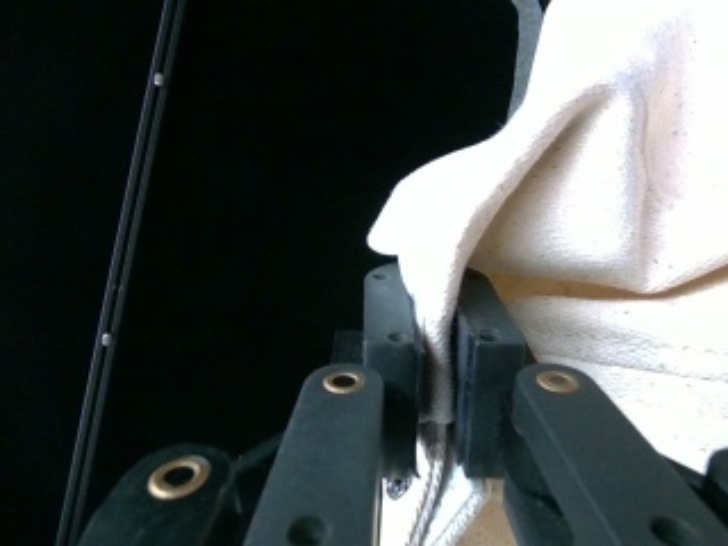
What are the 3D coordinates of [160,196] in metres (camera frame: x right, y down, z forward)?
(-0.423, -0.159, 1.038)

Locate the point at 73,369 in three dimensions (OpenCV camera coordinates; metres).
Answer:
(-0.591, 0.197, 1.018)

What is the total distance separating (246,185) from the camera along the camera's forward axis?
3.651 feet

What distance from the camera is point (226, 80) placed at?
1061 mm

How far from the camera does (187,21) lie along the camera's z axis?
100.9cm

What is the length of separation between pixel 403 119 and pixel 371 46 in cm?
18.8

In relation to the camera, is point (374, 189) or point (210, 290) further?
point (374, 189)

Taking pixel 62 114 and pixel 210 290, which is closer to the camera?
pixel 62 114

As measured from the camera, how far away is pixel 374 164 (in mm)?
1235

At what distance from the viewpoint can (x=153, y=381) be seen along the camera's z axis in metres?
1.085

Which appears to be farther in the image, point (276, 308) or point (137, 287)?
point (276, 308)

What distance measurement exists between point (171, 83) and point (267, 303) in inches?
20.22

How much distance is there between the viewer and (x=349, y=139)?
120.1 cm

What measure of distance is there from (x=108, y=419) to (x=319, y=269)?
562 mm

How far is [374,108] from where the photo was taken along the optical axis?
1.216m

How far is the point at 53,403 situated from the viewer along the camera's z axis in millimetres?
1014

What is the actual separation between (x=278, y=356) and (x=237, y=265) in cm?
24.5

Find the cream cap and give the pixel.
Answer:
(695,205)
